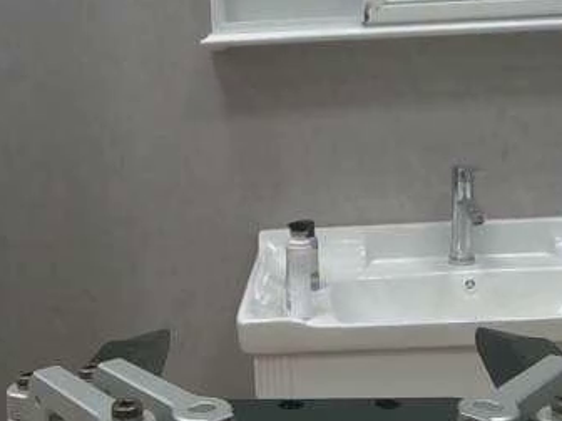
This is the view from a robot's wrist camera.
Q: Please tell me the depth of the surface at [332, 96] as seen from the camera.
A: It's roughly 1307 mm from the lens.
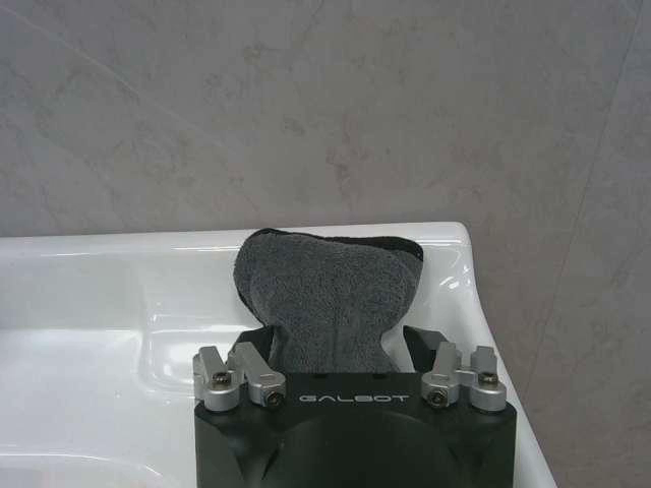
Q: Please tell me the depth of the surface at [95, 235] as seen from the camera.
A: It's roughly 285 mm from the lens.
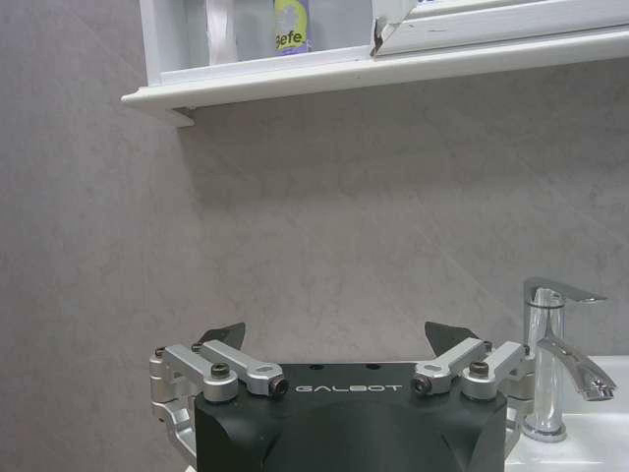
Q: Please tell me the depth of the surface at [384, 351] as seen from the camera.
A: It's roughly 563 mm from the lens.
